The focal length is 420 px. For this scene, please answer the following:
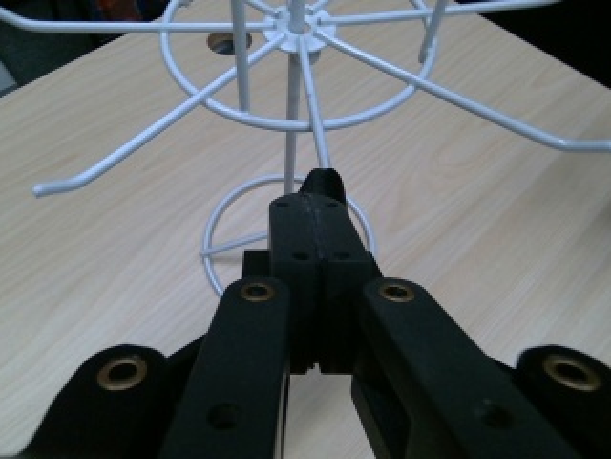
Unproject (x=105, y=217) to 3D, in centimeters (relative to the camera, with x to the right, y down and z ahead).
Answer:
(-16.8, -1.0, 33.7)

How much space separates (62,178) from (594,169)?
0.489 meters

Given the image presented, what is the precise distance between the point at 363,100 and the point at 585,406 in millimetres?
398

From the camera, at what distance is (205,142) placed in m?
0.383

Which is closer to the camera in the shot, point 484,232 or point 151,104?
point 484,232

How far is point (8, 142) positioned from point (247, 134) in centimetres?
22.3

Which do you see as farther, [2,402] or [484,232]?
[484,232]

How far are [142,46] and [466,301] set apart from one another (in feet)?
1.346

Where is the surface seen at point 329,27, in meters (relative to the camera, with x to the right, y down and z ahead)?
(0.009, -0.077, 0.159)

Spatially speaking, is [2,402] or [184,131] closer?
[2,402]

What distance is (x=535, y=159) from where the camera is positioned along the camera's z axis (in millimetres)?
407

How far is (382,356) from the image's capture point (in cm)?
6.9

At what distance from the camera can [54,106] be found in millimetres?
390

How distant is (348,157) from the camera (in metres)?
0.387

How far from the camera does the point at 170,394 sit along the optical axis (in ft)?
0.204

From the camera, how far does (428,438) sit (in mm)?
55

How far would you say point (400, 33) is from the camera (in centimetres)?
48.0

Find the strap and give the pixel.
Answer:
(321,180)
